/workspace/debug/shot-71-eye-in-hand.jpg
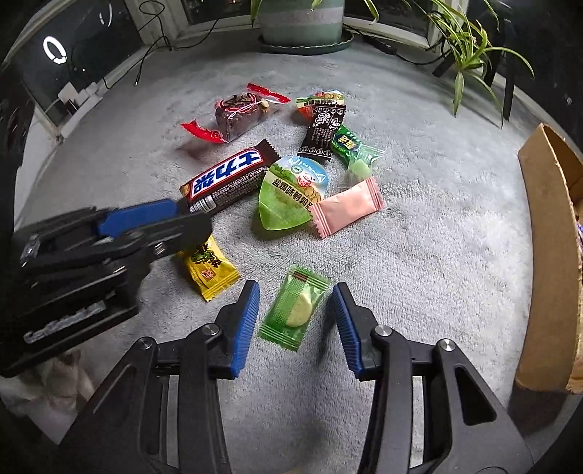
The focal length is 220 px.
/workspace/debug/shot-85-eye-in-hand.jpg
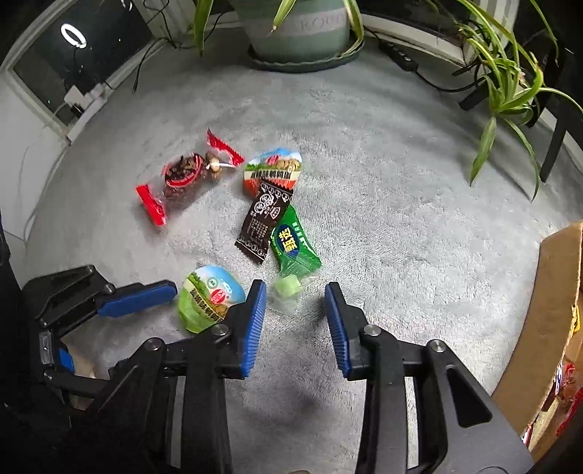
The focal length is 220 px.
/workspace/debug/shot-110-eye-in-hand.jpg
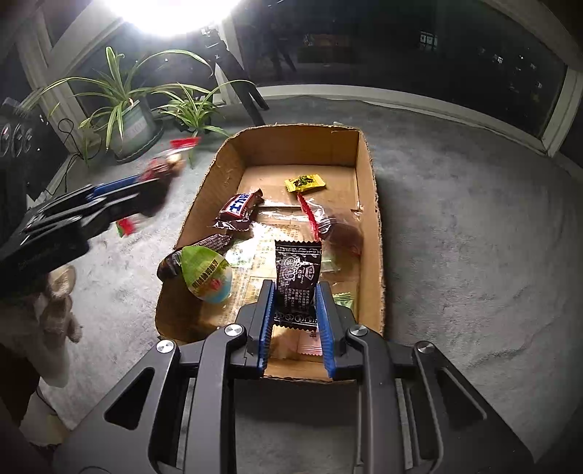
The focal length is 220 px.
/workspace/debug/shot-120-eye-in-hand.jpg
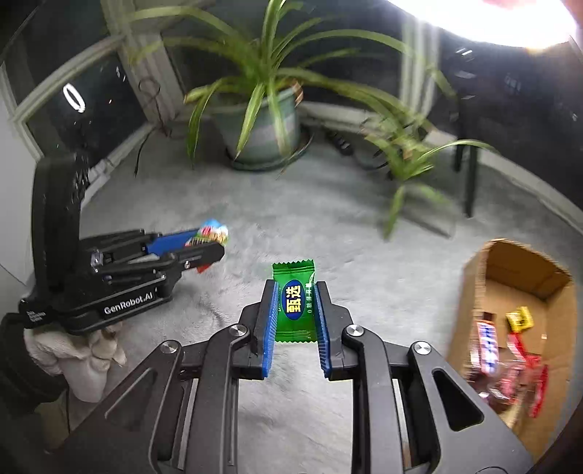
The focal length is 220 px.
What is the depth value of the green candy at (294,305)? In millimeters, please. 118 mm.
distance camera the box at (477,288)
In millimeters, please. 132 mm.
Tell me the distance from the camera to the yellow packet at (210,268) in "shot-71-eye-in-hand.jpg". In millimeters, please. 129 mm.
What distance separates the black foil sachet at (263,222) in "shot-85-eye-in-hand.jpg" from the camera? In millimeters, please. 141 mm.
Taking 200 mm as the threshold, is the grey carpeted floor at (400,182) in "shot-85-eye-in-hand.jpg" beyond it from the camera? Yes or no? No.
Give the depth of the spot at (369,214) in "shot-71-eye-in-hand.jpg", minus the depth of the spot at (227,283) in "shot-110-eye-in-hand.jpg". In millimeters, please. -34 mm.
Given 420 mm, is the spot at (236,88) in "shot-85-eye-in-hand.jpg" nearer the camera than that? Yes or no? Yes.
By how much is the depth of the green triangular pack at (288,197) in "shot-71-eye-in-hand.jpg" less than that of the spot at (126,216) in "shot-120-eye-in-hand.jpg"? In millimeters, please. 216 mm.
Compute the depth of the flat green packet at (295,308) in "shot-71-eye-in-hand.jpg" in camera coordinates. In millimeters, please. 124 mm.
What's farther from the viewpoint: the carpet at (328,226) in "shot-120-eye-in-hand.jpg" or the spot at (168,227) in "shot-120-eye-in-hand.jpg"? The spot at (168,227) in "shot-120-eye-in-hand.jpg".
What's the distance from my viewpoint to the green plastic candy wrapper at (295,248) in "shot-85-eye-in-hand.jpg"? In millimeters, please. 140 mm.
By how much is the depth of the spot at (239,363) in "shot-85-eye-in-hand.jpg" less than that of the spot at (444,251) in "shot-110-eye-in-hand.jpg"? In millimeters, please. 151 mm.
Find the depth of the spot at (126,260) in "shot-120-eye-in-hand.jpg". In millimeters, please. 165 mm.
